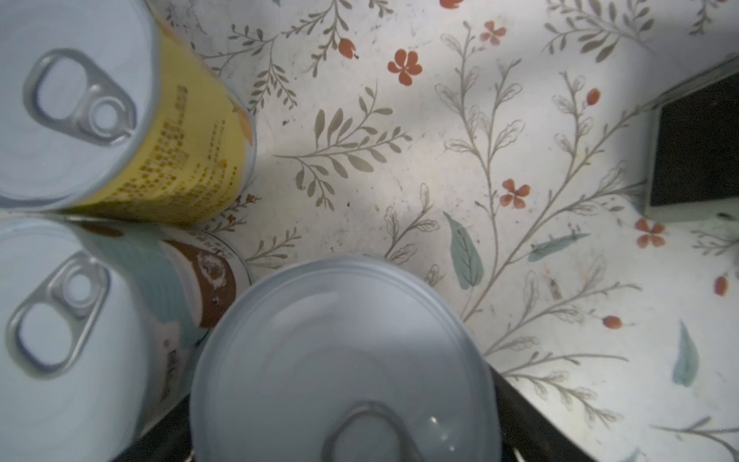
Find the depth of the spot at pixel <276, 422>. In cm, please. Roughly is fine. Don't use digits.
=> six centimetres
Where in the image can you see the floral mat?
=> <499, 139>
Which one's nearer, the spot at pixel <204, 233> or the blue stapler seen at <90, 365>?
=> no blue stapler in this image
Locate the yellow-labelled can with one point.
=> <100, 112>
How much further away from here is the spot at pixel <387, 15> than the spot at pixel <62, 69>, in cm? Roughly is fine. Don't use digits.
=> six centimetres
